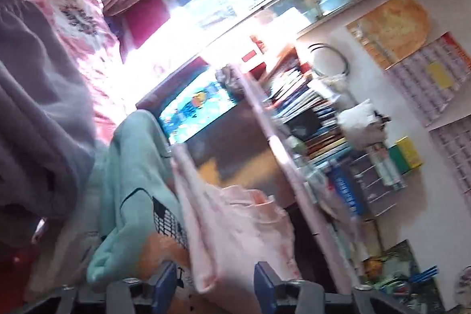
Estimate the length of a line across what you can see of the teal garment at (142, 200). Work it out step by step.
Real span ≈ 5.2 cm
Opposite edges: (101, 193), (180, 207)
Span in the image = sqrt((180 - 101)^2 + (207 - 193)^2) = 80 px
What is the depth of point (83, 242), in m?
0.18
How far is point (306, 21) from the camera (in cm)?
134.9
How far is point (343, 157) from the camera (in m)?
1.16
